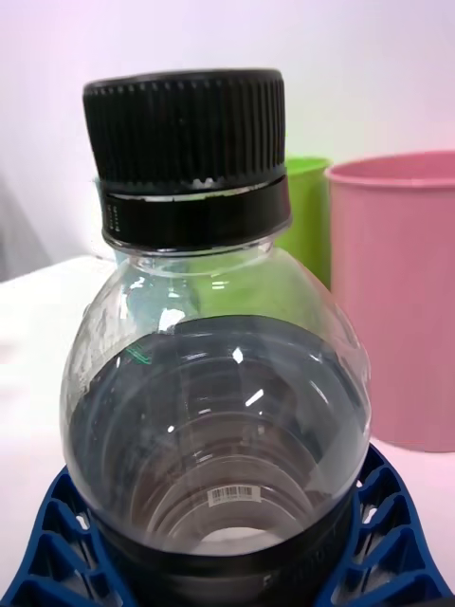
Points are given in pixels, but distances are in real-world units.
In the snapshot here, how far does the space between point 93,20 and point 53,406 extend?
0.606 m

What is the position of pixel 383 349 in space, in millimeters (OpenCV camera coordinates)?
(127, 34, 295)

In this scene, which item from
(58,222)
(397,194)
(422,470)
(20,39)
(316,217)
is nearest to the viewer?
(397,194)

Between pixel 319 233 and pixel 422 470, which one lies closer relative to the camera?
pixel 422 470

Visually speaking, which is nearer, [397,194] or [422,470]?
[397,194]

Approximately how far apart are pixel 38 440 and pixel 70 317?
312 millimetres

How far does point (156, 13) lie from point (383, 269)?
1.642ft

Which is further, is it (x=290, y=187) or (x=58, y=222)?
(x=58, y=222)

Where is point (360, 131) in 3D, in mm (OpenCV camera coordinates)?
(149, -190, 402)

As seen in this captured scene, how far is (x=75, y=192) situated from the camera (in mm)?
859

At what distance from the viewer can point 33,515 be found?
305 mm

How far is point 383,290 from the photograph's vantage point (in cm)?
27.3

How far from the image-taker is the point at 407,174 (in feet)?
1.160

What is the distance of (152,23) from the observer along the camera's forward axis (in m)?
0.525

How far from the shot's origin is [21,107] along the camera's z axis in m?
0.855

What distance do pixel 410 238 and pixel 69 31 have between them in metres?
0.712

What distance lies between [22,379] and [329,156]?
0.484 m

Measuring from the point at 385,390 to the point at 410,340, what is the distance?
0.056m

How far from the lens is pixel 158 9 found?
0.509m

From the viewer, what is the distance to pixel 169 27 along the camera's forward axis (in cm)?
50.9

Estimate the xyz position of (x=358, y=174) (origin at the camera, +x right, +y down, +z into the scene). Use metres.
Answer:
(0.127, -0.125, 0.349)

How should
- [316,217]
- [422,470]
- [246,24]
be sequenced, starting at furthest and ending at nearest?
[246,24] → [316,217] → [422,470]

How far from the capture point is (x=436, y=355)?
0.275 meters
